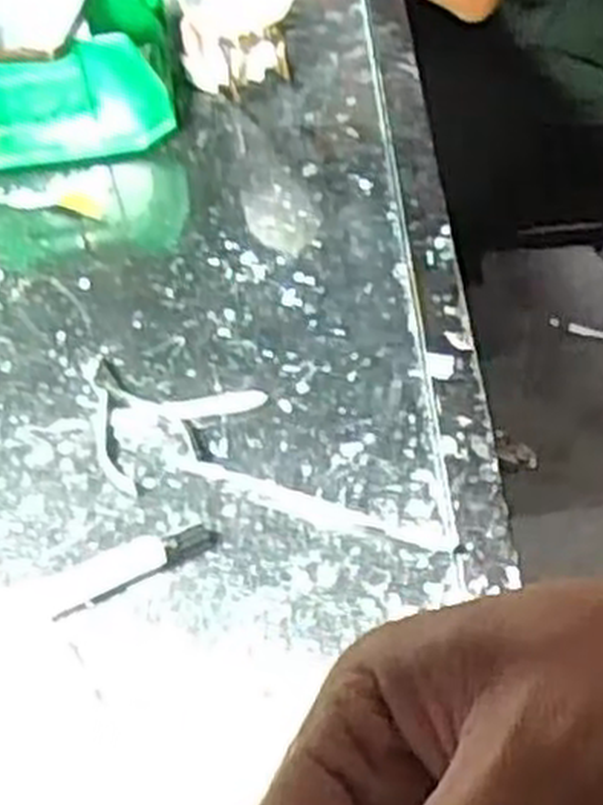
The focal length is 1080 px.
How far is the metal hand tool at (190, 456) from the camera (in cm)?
62.2
